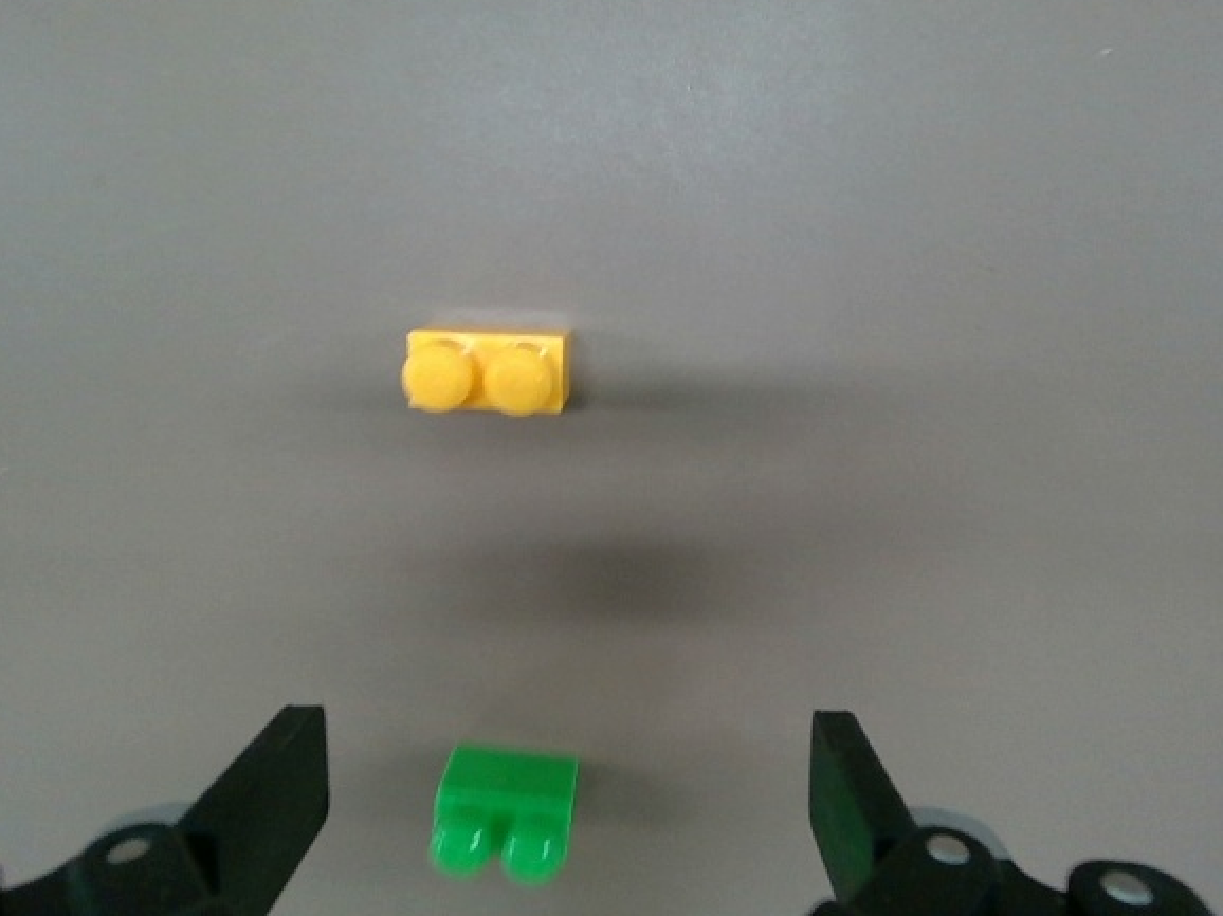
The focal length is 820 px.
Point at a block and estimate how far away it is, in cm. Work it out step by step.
Pixel: (506, 800)
Edges: (437, 806), (569, 824)
Size in pixels = √((569 − 437)² + (824 − 806)²) = 133 px
Actual size ≈ 6.0 cm
Distance = focal length × actual size ÷ size in pixels = 820 × 6.0 ÷ 133 = 37.0 cm
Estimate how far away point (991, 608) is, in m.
0.388
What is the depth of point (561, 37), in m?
0.336
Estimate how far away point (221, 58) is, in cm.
33.8
